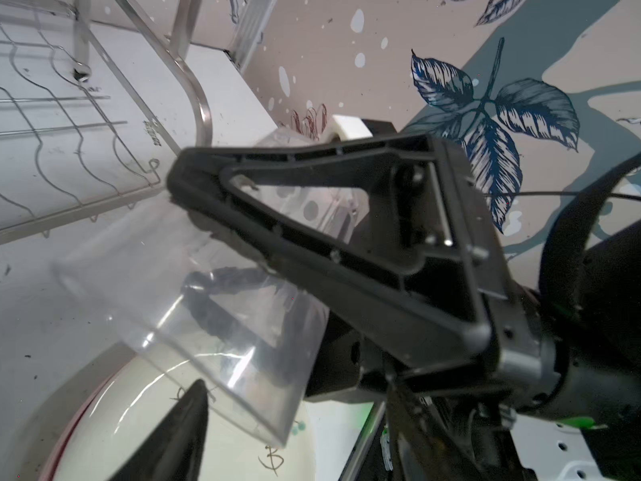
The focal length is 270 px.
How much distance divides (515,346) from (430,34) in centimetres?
54.2

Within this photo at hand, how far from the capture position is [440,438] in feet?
0.232

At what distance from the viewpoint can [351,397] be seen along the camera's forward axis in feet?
0.356

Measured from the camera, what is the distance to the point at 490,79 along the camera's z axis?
44.7 centimetres

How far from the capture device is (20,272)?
213 mm

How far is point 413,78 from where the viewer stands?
1.644 feet

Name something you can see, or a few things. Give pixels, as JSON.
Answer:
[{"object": "clear tumbler", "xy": [204, 300]}]

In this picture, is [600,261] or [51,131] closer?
[600,261]

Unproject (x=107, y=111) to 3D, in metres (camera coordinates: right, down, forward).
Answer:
(-0.293, -0.165, 0.341)

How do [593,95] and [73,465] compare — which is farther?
[593,95]

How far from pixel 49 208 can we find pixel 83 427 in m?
0.201

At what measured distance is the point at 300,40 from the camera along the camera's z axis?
0.588 meters

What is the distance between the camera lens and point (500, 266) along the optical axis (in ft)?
0.281

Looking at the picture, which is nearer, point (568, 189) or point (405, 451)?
point (405, 451)

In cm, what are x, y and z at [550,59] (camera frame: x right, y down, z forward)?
(32.1, -23.9, 40.9)

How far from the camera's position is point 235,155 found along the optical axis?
7.6 centimetres

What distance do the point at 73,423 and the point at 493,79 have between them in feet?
2.050

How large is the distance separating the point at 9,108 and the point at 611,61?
0.733 m
